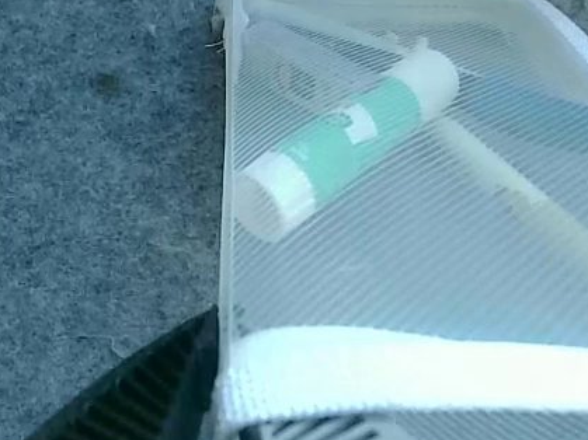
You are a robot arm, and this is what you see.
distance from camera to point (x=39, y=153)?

It's roughly 25.4cm from the lens.

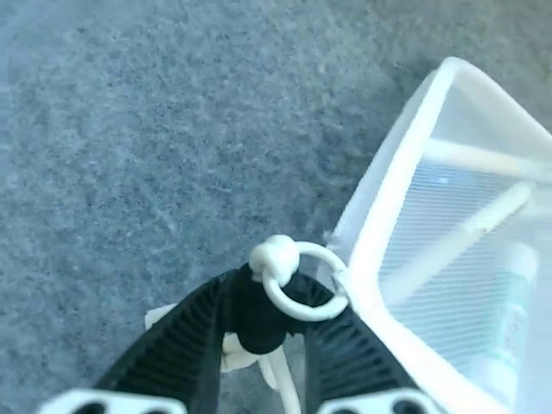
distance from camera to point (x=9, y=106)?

It's roughly 17.8cm from the lens.

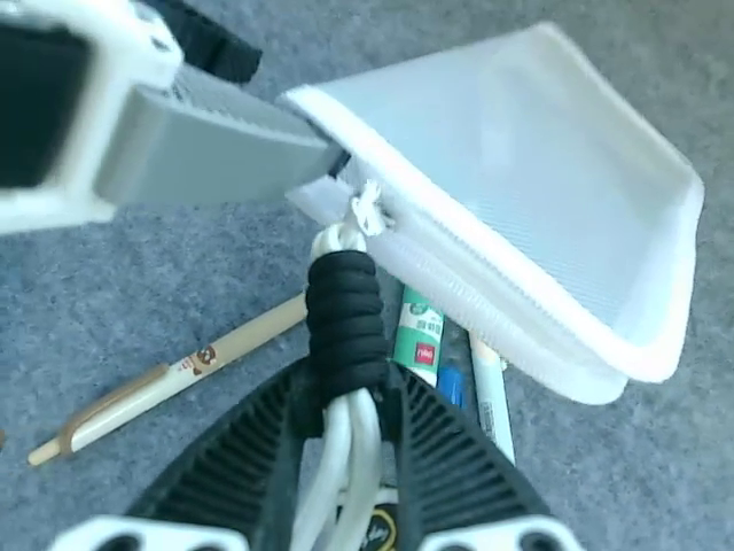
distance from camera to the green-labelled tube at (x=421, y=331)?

It's roughly 21.6cm from the lens.

